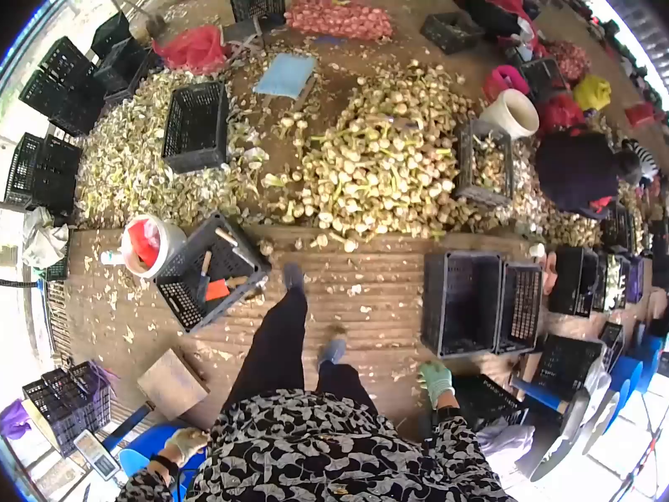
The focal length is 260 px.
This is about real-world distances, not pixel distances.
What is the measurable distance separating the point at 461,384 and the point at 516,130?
1.494 meters

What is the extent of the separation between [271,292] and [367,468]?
1029mm

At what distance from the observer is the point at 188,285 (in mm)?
1142

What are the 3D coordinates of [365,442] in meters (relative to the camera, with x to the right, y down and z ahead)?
(0.032, 0.202, 0.216)

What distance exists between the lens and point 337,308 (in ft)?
3.799

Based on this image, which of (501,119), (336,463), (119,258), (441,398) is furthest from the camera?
(501,119)

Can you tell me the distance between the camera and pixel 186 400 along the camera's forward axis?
1034 mm

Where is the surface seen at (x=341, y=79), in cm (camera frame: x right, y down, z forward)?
(3.3, -104.8, 131.6)

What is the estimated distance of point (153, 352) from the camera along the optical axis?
3.810 feet

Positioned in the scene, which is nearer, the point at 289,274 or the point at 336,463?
the point at 336,463

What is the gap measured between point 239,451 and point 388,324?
3.426ft

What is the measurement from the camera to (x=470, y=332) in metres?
1.152

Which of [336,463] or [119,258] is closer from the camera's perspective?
[336,463]

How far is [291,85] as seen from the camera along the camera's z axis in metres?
1.099

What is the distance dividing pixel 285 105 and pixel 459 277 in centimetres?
130.8

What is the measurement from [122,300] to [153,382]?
0.504 meters

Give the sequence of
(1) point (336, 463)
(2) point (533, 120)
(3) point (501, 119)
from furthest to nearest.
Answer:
(3) point (501, 119)
(2) point (533, 120)
(1) point (336, 463)

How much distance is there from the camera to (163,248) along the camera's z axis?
2.979 ft

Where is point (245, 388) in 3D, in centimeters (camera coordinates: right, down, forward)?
(-18.3, 27.4, 44.4)

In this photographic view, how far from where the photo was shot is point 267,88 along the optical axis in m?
1.099

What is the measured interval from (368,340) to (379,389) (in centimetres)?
28.7

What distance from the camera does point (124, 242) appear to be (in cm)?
86.7

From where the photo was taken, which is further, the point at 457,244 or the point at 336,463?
the point at 457,244
